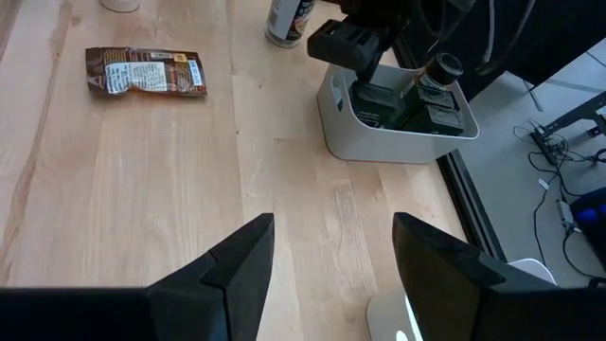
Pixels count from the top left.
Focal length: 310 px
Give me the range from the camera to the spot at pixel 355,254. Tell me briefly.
It's 0.350 meters away.
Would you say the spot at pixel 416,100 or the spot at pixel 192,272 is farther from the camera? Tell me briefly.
The spot at pixel 416,100 is further.
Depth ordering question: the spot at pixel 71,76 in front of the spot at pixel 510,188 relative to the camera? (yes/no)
Yes.
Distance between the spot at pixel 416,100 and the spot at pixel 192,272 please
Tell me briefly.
I'd say 0.386 meters.
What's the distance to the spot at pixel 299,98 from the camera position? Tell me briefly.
The depth is 0.430 meters.
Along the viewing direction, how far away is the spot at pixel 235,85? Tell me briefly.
Roughly 0.403 meters.
